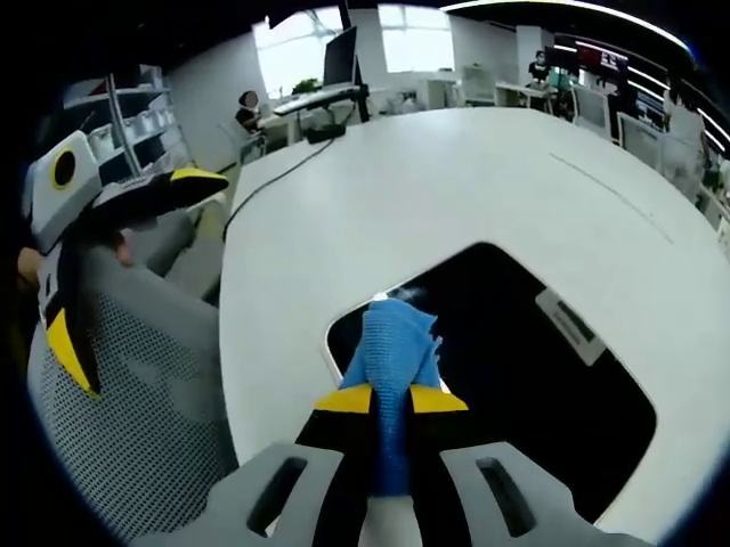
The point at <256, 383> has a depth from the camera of one hundred thirty-nine millimetres.
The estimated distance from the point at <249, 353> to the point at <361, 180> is two hundred fifty-three millimetres.
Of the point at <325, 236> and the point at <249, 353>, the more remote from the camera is the point at <325, 236>.
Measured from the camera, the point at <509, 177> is two hundred seventy-three millimetres away.
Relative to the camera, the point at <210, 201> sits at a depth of eight hundred eighty-seven millimetres.
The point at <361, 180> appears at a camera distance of three hundred six millimetres.
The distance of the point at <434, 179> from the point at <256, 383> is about two hundred ninety millimetres.
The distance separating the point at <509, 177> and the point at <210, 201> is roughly one thousand one hundred eighty-three millimetres.
